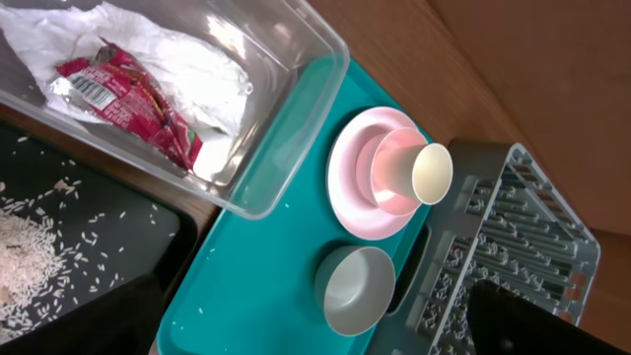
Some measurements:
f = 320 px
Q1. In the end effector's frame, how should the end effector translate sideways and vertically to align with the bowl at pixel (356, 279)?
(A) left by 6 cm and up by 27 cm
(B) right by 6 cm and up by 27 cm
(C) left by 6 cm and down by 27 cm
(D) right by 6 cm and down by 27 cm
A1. D

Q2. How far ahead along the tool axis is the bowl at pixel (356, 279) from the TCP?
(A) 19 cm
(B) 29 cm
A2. B

